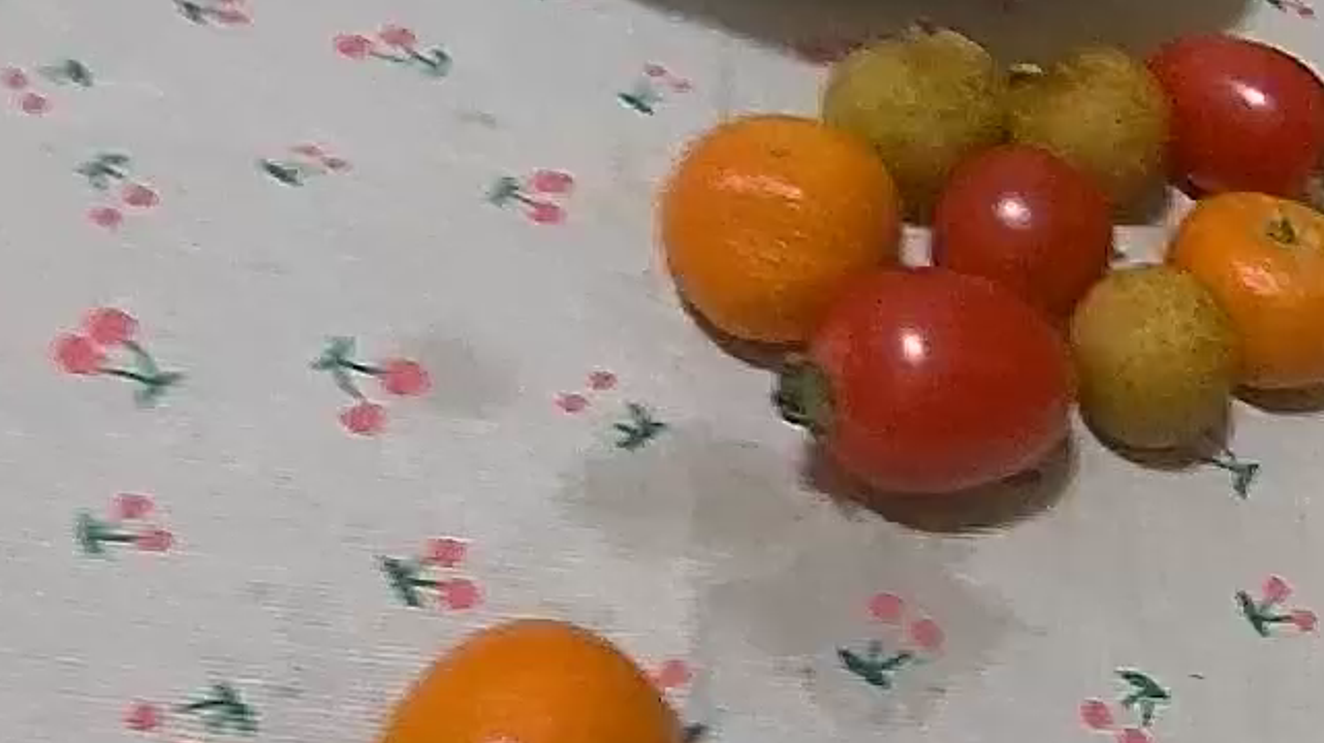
Input: To get the red tomato located at (934, 380) out of the picture by the shortest sideways route, do I slide it right or left?
(A) left
(B) right
Output: B
Input: Turning the camera which way, right or left, would succeed in moving the cherry-print cloth located at (17, 269) toward the centre of the frame?
(A) left
(B) right
Output: A
Input: Pushing the red tomato located at (934, 380) from its left side in the image, would it travel toward the middle or the edge of the photo?
(A) the middle
(B) the edge
Output: B
